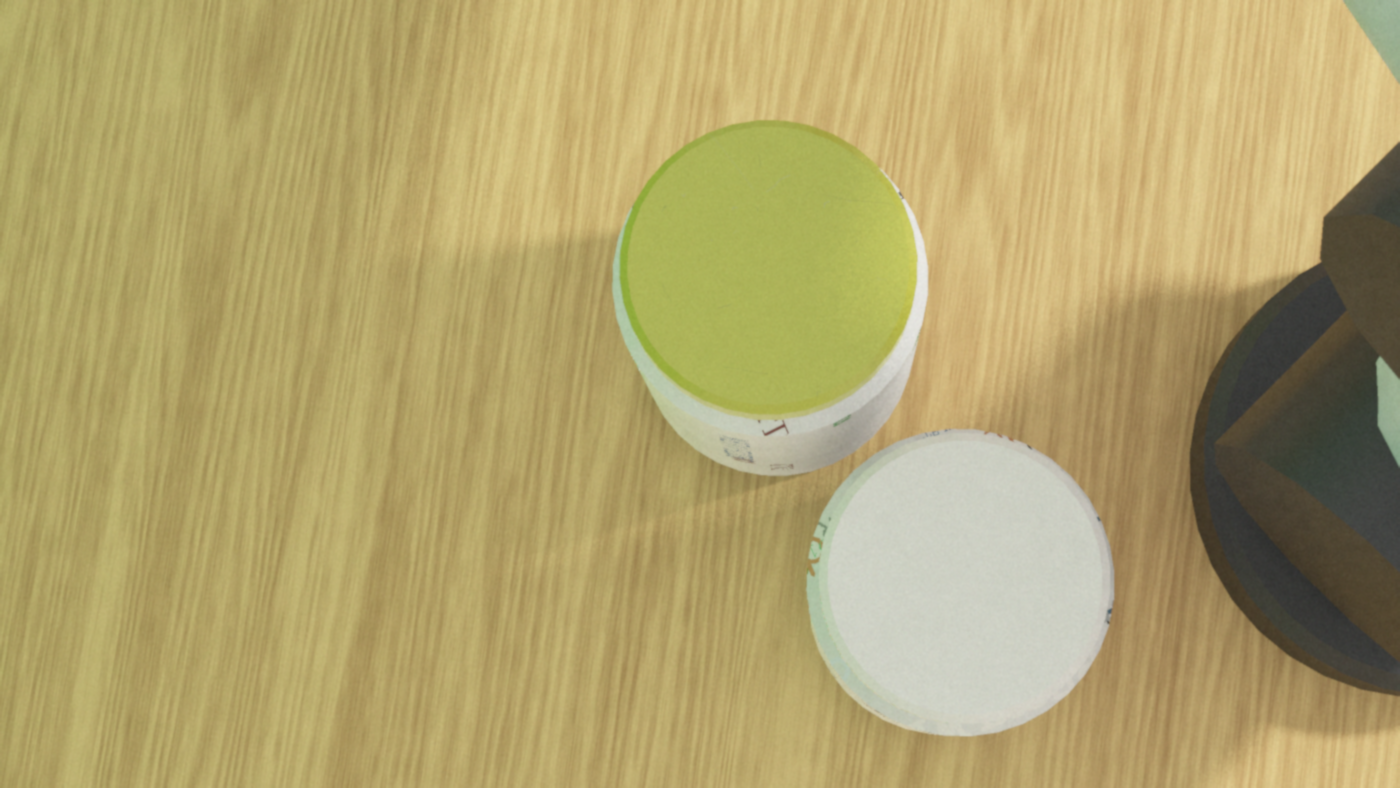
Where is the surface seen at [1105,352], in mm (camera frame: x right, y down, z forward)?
(109, -11, 715)

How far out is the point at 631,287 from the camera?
59.6 centimetres

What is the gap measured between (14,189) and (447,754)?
7.75 inches

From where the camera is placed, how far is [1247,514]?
67.3cm

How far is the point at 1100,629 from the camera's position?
1.962 ft

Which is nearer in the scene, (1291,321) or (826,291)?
(826,291)

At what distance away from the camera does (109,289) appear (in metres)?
0.729

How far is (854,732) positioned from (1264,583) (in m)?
0.115

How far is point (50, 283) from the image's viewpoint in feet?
2.395

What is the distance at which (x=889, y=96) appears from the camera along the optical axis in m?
0.726

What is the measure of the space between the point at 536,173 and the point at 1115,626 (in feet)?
0.652

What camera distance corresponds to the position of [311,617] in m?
0.716

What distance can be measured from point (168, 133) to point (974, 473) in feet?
0.863

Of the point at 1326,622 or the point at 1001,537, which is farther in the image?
the point at 1326,622

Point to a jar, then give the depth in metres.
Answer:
(959,583), 0.599 metres

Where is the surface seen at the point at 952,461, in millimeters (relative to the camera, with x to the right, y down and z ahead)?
(57, 15, 602)

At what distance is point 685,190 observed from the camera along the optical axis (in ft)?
1.964
